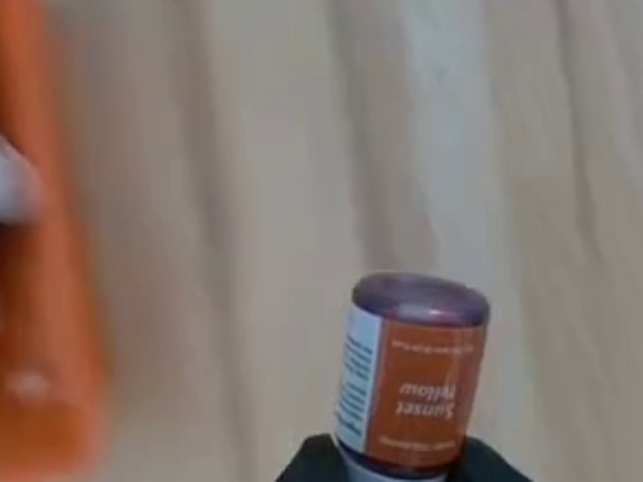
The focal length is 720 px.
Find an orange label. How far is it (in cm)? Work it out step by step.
Position in the image: (409, 363)
Edges: (344, 381), (472, 402)
Apparent span = sqrt((472 - 344)**2 + (402 - 381)**2) = 130 px
Physical span ~ 1.7 cm
Depth = focal length * physical span / apparent span = 720 * 1.7 / 130 = 9.4 cm
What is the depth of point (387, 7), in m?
0.219
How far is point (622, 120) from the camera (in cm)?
22.1
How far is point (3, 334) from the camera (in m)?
0.206
